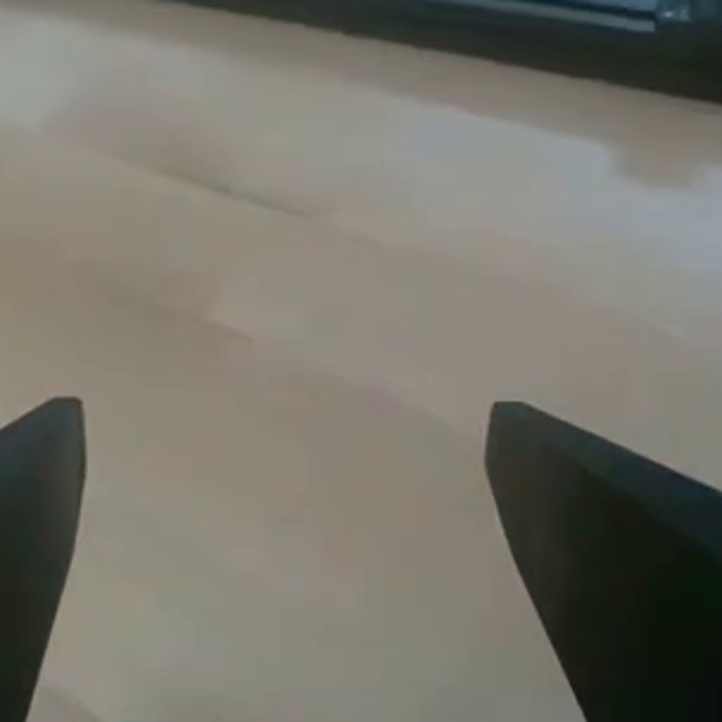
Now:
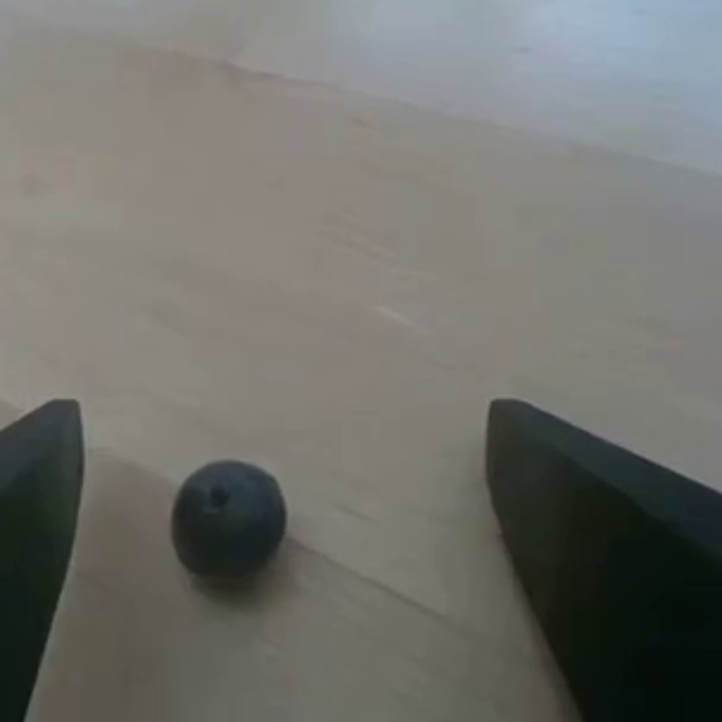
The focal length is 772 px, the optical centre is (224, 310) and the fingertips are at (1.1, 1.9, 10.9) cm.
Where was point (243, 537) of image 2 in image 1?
out of view
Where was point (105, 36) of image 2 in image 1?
[108, 274]
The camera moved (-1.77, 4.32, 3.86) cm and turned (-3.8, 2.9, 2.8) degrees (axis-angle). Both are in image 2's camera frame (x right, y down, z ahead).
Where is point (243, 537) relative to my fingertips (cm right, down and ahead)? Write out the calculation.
In image 1: out of view, so can't triangulate
Depth by eye: about 10.1 cm
Right of the camera = (x - centre x) * depth / focal length = (243 - 224) * 10.1 / 772 = 0.2 cm
Down from the camera = (y - centre y) * depth / focal length = (537 - 310) * 10.1 / 772 = 3.0 cm
Offset = (right, down, depth) - fingertips = (0.2, 3.0, 10.1) - (1.1, 1.9, 10.9) = (-0.9, 1.1, -0.8) cm
Between the fingers? yes
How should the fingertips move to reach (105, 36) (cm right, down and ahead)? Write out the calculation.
In image 1: (108, 274)
Lens distortion: small
Corrected for the turn = (108, 274) rotated by (3.8, -2.9, -2.8) degrees = (64, 229)
Parallax in y = 229 - 36 = 193 px
Pixels from centre = 229 - 310 = -81 px
Depth = (focal length * move down - pixels from centre * move ahead) / parallax = (772 * 4.32 - (-81) * 3.86) / 193 = (3335.04 - (-312.66)) / 193 = 3647.7 / 193 = 18.9 cm
Right of the camera = (x - centre x) * depth / focal length = (105 - 224) * 18.9 / 772 = -2.9 cm
Down from the camera = (y - centre y) * depth / focal length = (36 - 310) * 18.9 / 772 = -6.7 cm
Offset = (right, down, depth) - fingertips = (-2.9, -6.7, 18.9) - (1.1, 1.9, 10.9) = (-4.0, -8.6, 8.0) cm
Between the fingers? no
